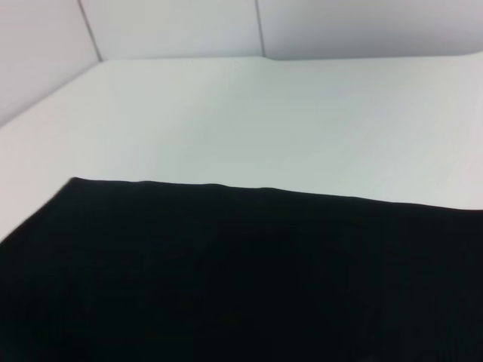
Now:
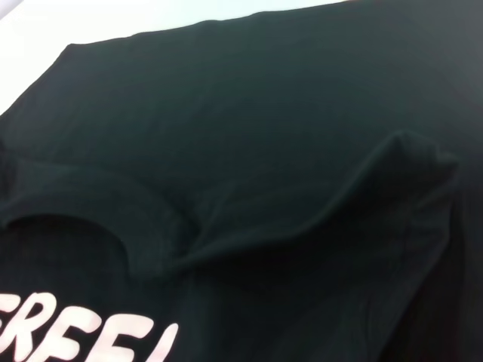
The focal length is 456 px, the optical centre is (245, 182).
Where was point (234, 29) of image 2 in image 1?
[241, 198]
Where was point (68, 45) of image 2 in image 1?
[72, 178]
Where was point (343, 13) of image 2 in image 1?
[350, 208]
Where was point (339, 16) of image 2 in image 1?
[346, 210]
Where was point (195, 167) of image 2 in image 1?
out of view
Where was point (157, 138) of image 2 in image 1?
[152, 325]
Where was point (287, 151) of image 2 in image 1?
out of view
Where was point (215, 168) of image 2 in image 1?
out of view
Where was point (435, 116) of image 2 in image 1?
out of view
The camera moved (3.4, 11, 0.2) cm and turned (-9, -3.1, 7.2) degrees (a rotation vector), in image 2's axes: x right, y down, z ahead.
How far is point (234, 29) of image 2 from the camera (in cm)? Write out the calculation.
Match in image 1: (241, 198)
Lens distortion: small
Corrected for the turn = (241, 198) rotated by (9, 3.1, -7.2) degrees = (263, 125)
Parallax in y = 125 - 29 = 96 px
Pixels from centre = 125 - 182 = -57 px
Depth = (focal length * move down - pixels from centre * move ahead) / parallax = (456 * 11 - (-57) * 0.2) / 96 = (5016 - (-11.4)) / 96 = 5027.4 / 96 = 52.4 cm
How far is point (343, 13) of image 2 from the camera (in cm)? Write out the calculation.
Match in image 1: (350, 208)
Lens distortion: small
Corrected for the turn = (350, 208) rotated by (9, 3.1, -7.2) degrees = (375, 121)
Parallax in y = 121 - 13 = 108 px
Pixels from centre = 121 - 182 = -61 px
Depth = (focal length * move down - pixels from centre * move ahead) / parallax = (456 * 11 - (-61) * 0.2) / 108 = (5016 - (-12.2)) / 108 = 5028.2 / 108 = 46.6 cm
